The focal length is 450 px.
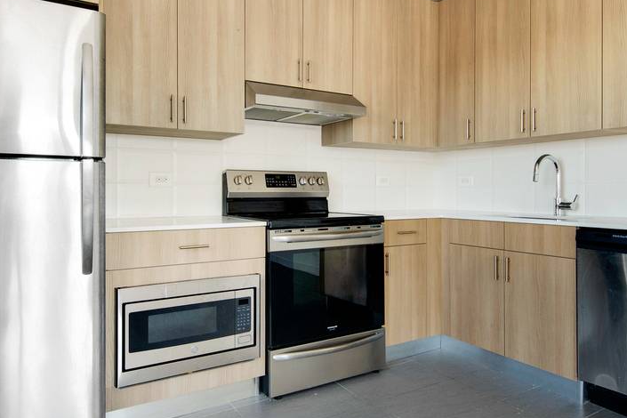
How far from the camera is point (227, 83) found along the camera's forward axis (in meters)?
2.47

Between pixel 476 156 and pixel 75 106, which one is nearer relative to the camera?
pixel 75 106

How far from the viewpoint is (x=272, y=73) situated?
264 centimetres

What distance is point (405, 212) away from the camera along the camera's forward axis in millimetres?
3451

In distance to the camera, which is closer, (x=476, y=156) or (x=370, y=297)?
(x=370, y=297)

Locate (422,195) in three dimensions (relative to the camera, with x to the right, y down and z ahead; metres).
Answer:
(0.89, -0.12, 3.81)

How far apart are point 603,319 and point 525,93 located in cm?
138

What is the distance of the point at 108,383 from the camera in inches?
77.4

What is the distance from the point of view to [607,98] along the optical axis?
98.6 inches

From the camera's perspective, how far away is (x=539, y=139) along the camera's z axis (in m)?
2.96

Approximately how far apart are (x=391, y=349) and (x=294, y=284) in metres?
0.98

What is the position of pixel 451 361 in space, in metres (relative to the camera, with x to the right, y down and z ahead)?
(0.87, 0.98, 2.99)

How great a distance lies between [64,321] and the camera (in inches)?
63.8

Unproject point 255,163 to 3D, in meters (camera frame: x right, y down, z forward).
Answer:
(-0.39, -0.30, 2.94)

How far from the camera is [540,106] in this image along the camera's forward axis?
2806 mm

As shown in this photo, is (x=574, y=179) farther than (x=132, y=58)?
Yes

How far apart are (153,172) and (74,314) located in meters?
1.11

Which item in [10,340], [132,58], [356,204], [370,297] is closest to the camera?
[10,340]

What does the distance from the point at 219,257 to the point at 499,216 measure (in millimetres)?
1892

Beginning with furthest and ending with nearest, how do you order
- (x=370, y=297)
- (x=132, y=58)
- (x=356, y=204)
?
(x=356, y=204) > (x=370, y=297) > (x=132, y=58)

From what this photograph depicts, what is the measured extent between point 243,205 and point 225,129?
556mm

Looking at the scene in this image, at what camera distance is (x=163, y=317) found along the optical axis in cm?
209

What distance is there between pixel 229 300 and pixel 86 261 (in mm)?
794
